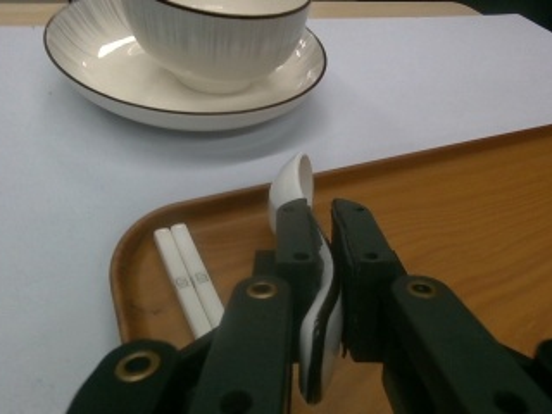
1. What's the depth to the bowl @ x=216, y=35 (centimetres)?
In camera coordinates, the bowl @ x=216, y=35 has a depth of 19.5 centimetres.
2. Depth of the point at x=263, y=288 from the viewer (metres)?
The camera sees the point at x=263, y=288 at a depth of 0.073 metres.
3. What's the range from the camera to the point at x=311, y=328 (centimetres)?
From the viewpoint of this photo, the point at x=311, y=328 is 7.4 centimetres away.
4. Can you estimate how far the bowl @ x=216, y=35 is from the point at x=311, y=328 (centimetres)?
The point at x=311, y=328 and the bowl @ x=216, y=35 are 17.0 centimetres apart.
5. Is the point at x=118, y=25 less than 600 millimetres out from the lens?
Yep
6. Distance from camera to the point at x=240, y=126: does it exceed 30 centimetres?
Nope
